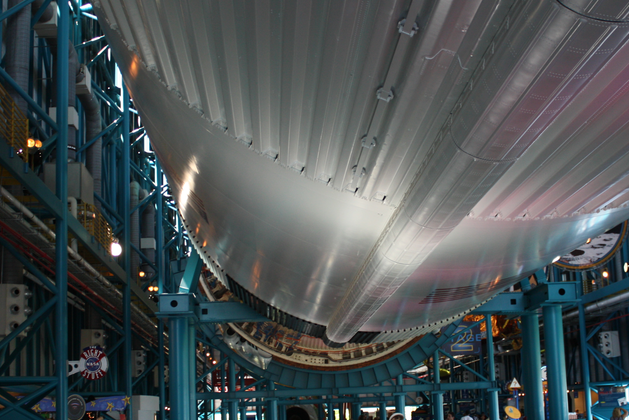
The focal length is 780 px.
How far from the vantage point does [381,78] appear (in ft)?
23.3

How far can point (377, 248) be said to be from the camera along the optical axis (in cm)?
944

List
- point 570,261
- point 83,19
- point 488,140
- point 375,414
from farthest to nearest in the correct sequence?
point 375,414
point 83,19
point 570,261
point 488,140

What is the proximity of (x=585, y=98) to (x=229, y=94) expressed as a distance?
3.77m

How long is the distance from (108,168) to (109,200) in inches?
69.2

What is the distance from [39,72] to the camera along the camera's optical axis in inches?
1081

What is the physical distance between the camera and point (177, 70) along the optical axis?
9217 mm

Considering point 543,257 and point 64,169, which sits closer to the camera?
point 543,257

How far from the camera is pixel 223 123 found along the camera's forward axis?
937 cm

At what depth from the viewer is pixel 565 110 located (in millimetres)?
7038

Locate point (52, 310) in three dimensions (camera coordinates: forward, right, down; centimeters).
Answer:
(2665, -894, 344)

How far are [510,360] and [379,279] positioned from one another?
158ft

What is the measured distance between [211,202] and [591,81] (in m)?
6.60

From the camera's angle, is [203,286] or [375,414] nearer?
[203,286]

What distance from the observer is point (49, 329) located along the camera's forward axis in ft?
79.3

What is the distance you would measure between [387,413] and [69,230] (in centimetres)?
1735

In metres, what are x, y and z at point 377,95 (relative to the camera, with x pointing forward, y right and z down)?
(7.32, 0.58, -1.05)

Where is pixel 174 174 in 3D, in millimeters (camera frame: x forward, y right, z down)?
(13103, -2326, -580)

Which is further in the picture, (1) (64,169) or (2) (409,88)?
(1) (64,169)

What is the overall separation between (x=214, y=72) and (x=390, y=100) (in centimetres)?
220

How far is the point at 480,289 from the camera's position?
1343 centimetres

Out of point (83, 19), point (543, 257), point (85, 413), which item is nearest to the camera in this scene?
point (543, 257)

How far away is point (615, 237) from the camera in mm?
24780
